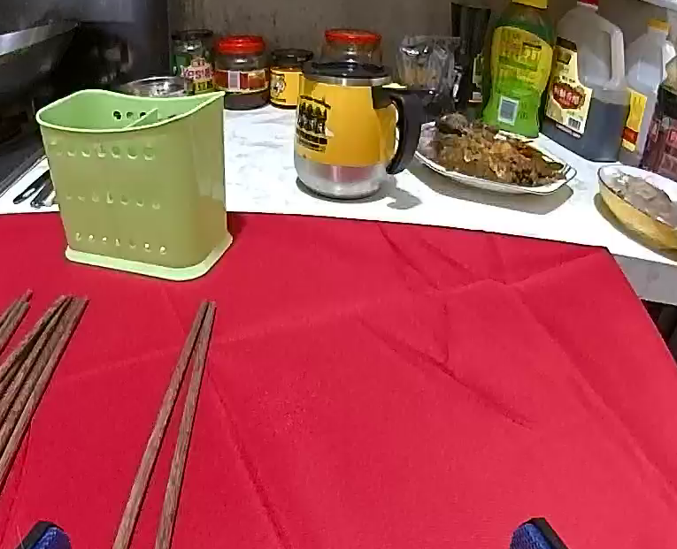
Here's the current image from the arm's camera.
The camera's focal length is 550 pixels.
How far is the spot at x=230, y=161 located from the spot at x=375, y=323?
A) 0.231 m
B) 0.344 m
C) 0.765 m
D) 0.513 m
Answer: B
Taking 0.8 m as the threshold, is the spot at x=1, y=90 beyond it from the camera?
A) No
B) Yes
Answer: A
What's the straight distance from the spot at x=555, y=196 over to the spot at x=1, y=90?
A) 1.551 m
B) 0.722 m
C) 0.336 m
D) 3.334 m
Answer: B
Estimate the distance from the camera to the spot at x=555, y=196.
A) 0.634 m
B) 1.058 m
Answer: A
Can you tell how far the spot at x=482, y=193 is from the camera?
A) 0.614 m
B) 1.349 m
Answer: A
